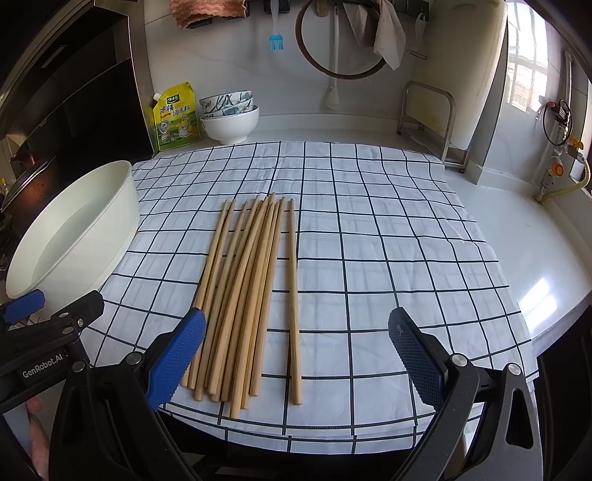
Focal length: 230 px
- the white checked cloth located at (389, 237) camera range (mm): 245
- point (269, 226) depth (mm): 250
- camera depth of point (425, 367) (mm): 66
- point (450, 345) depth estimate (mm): 153
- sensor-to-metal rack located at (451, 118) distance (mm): 298
